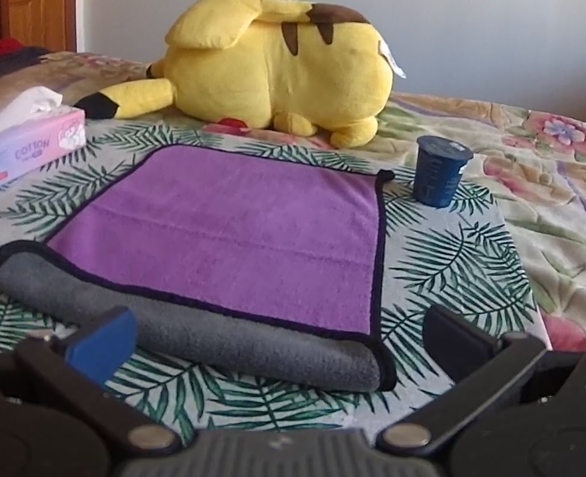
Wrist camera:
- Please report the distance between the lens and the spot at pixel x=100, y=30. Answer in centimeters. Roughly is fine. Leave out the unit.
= 165
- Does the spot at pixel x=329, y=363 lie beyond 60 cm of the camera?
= no
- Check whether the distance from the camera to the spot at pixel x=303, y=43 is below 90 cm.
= yes
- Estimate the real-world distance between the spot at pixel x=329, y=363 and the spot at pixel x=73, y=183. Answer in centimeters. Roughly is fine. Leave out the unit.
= 34
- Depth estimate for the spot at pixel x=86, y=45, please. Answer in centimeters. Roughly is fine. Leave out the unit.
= 170
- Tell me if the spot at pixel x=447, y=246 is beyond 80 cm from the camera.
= no
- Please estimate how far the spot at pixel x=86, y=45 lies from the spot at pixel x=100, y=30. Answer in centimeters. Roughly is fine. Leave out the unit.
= 11
